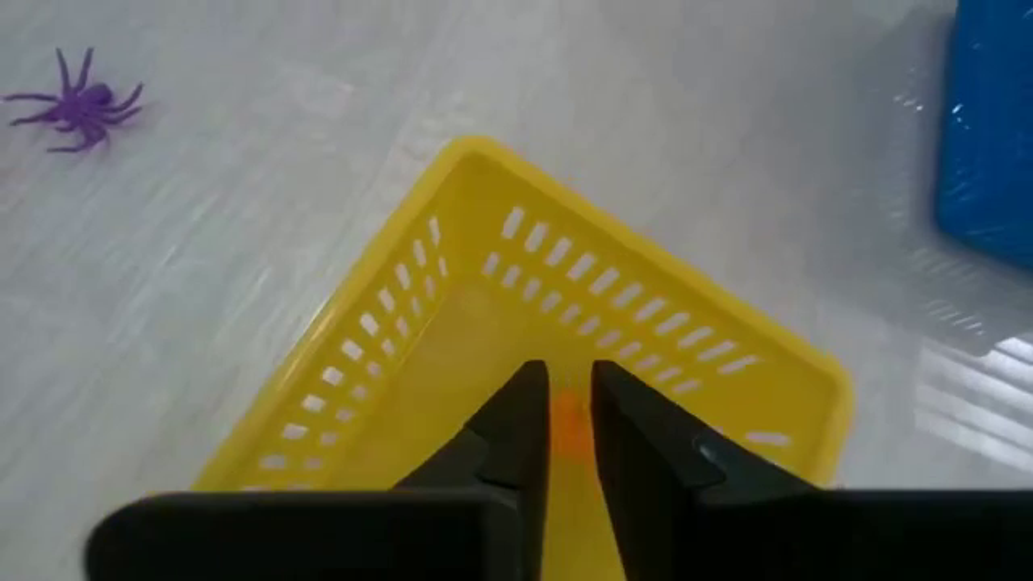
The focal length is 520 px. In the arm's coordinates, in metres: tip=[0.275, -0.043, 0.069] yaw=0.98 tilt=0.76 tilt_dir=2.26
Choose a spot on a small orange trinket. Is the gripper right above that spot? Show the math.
Small orange trinket: pixel (568, 426)
Spot straight below the gripper: (509, 421)
Error right in the image ~ 0.018 m
Error up in the image ~ -0.001 m
Image right, in the arm's axes = (cos(yaw), sin(yaw)) = (cos(0.98), sin(0.98)) = (0.557, 0.830)
Image up, in the arm's axes = (-sin(yaw), cos(yaw)) = (-0.830, 0.557)
Move = error right * image right + error up * image up = 0.018 * (0.557, 0.830) + (-0.001) * (-0.830, 0.557) = (0.011, 0.014) m
New position = tip + move = (0.275, -0.043) + (0.011, 0.014) = (0.286, -0.029) m
Distance to move = sqrt(0.011**2 + 0.014**2) = 0.018 m
Lined up (within 0.02 m)? 0.018 < 0.02, so yes
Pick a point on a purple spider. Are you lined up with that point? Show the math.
Purple spider: pixel (73, 110)
Spot straight below the gripper: (509, 421)
Error right in the image ~ -0.134 m
Error up in the image ~ 0.085 m
Image right, in the arm's axes = (cos(yaw), sin(yaw)) = (cos(0.98), sin(0.98)) = (0.557, 0.830)
Image up, in the arm's axes = (-sin(yaw), cos(yaw)) = (-0.830, 0.557)
Move = error right * image right + error up * image up = -0.134 * (0.557, 0.830) + 0.085 * (-0.830, 0.557) = (-0.145, -0.064) m
New position = tip + move = (0.275, -0.043) + (-0.145, -0.064) = (0.130, -0.107) m
Distance to move = sqrt((-0.145)**2 + (-0.064)**2) = 0.158 m
Lined up (within 0.02 m)? 0.158 >= 0.02, so no
